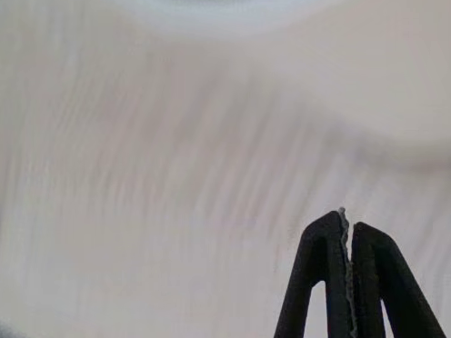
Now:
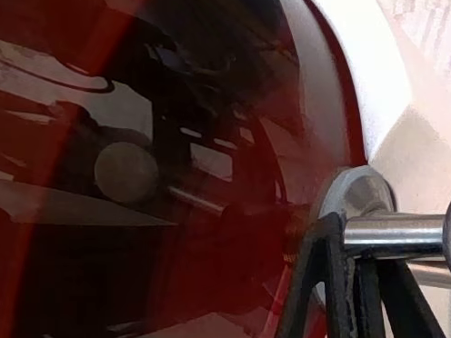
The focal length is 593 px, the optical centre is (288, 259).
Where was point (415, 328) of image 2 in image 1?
on the gripper
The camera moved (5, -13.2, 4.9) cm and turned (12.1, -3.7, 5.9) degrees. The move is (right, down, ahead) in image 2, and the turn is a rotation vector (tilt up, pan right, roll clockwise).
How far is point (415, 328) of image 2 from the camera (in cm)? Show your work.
Match in image 1: it moves with the camera, so can't triangulate
Depth by eye ~ 10.5 cm
